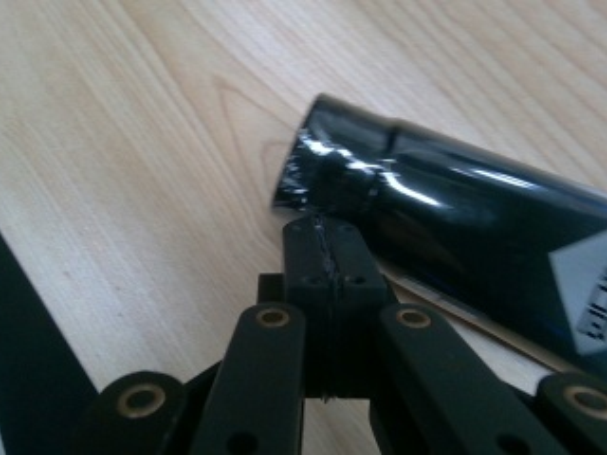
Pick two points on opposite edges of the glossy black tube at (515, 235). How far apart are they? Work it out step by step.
True span ≈ 4.0 cm
Endpoints: (475, 307), (549, 174)
Apparent span = √((549 − 475)² + (307 − 174)²) = 152 px
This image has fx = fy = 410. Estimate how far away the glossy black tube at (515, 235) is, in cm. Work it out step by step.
Depth = focal length × true span / apparent span = 410 × 4.0 / 152 = 10.8 cm
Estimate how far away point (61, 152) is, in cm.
15.6
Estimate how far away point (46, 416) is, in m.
0.145
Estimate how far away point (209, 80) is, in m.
0.151
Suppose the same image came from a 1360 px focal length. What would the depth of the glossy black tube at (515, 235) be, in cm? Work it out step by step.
Depth = focal length × true span / apparent span = 1360 × 4.0 / 152 = 35.8 cm
